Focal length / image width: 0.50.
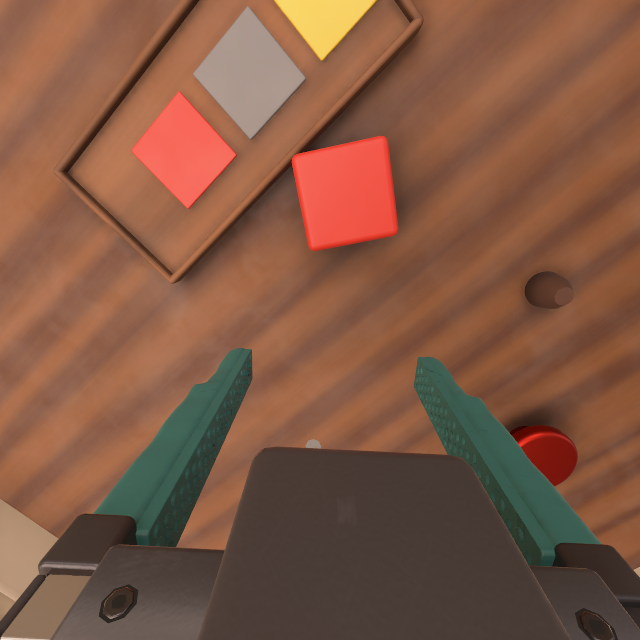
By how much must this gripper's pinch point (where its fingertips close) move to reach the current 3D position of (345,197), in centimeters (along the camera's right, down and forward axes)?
(0.8, -9.4, 2.5)

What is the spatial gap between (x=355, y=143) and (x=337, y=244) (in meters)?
0.06

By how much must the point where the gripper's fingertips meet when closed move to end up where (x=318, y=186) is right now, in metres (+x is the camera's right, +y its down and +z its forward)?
(-0.008, -0.100, 0.023)

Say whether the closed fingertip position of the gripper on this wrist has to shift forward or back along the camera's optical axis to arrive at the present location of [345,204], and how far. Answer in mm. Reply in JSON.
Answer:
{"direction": "forward", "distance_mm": 26}

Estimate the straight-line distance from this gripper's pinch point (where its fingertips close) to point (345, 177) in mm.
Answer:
107

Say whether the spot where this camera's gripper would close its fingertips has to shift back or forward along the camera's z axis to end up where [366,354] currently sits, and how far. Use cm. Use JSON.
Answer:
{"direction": "forward", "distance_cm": 9.1}

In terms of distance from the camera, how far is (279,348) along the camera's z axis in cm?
25.8

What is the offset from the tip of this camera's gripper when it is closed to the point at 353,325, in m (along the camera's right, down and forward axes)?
(0.018, -0.020, 0.084)

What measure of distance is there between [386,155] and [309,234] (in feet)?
0.20

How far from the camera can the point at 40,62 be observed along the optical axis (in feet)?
0.68

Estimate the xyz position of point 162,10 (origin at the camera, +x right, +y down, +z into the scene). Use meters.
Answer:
(-0.092, -0.182, 0.196)

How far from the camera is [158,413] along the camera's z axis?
0.28 m

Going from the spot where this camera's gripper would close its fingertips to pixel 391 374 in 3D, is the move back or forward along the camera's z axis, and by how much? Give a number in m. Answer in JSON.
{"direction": "forward", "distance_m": 0.096}

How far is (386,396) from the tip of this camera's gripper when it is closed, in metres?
0.12

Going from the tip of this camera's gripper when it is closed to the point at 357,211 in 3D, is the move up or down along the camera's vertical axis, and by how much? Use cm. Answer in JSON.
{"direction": "up", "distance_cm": 8.7}

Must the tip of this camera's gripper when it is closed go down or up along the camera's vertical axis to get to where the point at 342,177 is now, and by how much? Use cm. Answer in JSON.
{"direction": "up", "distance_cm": 10.4}

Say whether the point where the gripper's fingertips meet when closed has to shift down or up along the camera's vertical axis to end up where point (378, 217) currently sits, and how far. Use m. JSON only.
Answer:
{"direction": "up", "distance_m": 0.084}

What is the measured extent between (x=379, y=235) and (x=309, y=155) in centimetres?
6.0

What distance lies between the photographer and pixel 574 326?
0.25 meters

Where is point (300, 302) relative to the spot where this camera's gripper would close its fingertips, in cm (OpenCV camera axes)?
(-2.1, -3.7, 8.0)
